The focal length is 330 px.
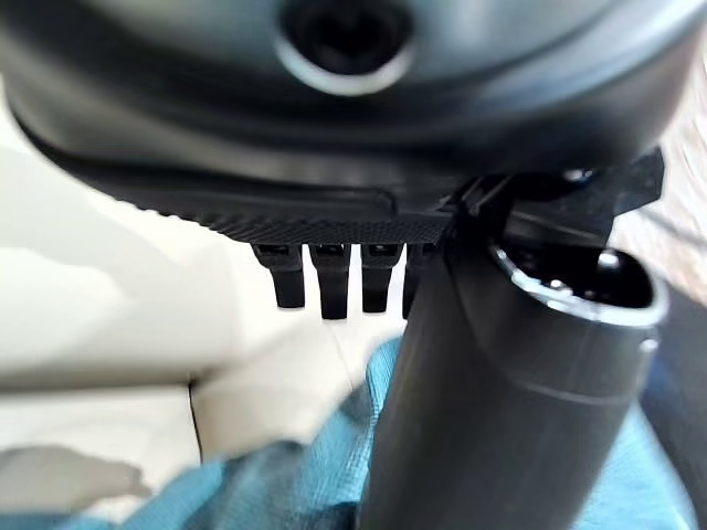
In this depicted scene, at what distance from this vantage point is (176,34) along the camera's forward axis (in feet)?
0.144

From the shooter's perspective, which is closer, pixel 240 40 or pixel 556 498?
pixel 240 40

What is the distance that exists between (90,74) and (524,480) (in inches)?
3.90

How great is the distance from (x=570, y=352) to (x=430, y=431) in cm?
3.2

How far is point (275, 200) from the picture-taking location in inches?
2.46

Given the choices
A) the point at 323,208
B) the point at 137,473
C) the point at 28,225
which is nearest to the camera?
the point at 323,208

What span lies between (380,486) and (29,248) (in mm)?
251

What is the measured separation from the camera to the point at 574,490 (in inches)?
2.65

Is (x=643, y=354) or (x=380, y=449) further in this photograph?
(x=380, y=449)

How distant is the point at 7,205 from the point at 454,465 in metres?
0.255

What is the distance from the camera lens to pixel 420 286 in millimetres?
74

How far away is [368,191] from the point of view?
6.3 centimetres

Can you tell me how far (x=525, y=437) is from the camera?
0.201 feet

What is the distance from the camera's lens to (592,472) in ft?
0.219

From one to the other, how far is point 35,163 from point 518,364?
258 mm

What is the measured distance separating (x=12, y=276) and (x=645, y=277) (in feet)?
1.027

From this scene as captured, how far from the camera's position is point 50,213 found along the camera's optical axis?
0.650 feet

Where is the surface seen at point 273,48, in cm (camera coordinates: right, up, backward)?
(-1.3, 3.1, -4.6)

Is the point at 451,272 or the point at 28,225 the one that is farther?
the point at 28,225

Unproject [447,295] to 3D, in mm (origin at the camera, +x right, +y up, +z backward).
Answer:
(15, -3, -65)

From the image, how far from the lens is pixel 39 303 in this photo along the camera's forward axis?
23.5 cm

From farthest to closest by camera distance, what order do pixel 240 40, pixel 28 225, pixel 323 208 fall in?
pixel 28 225 > pixel 323 208 > pixel 240 40

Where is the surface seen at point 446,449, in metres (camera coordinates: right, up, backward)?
(0.016, -0.035, -0.068)
